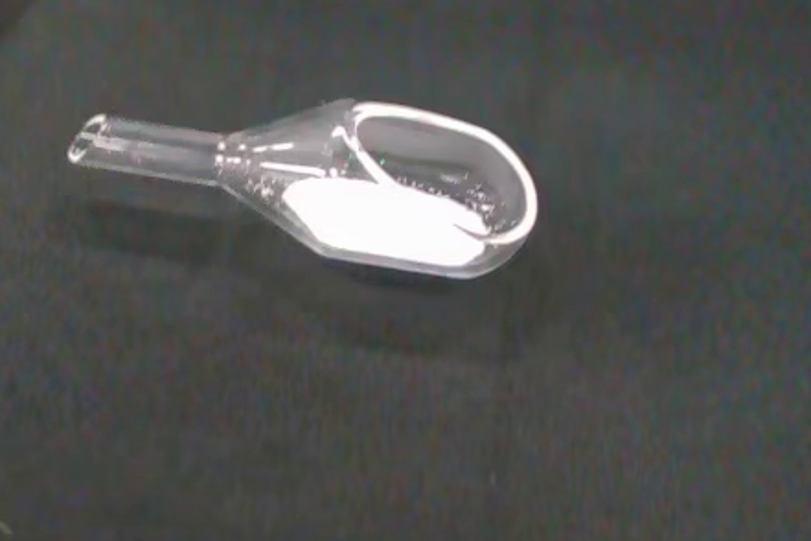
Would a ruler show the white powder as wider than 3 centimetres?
no
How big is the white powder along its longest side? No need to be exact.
4 centimetres
